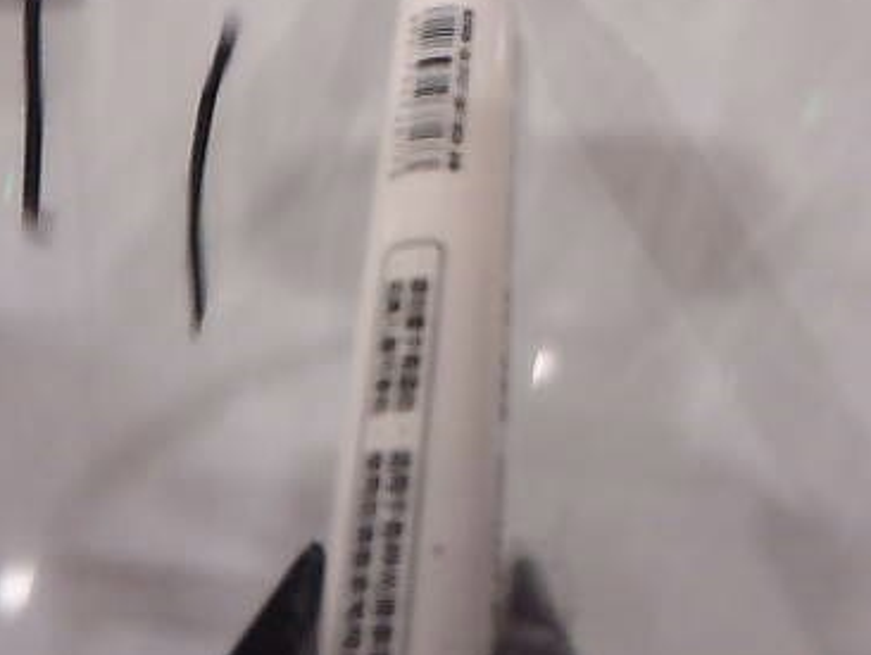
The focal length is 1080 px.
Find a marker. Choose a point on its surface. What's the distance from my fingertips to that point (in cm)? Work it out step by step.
Where the fingertips would meet: at (413, 609), depth ≈ 11.1 cm
Marker: at (420, 315), depth ≈ 10.0 cm
Ahead = object depth - fingertip depth = 10.0 - 11.1 = -1.1 cm
Right of the fingertips ≈ 0.1 cm
Down from the fingertips ≈ -3.1 cm
Distance = √(ahead² + right² + down²) = √((-1.1)² + 0.1² + (-3.1)²) = 3.3 cm
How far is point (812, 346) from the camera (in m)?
0.167
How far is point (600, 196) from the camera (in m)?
0.164
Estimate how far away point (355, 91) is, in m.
0.166
